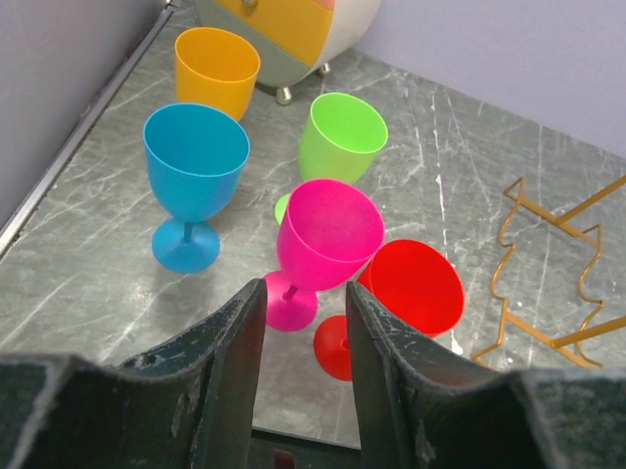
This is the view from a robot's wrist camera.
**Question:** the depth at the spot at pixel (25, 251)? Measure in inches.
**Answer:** 15.3 inches

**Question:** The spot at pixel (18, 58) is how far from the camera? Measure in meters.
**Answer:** 0.382 meters

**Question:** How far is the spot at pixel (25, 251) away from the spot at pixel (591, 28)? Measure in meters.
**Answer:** 0.924 meters

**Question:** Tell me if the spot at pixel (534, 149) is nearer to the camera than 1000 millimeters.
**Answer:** Yes

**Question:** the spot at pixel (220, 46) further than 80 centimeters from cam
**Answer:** No

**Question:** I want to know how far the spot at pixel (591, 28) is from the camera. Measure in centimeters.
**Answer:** 69.8 centimeters

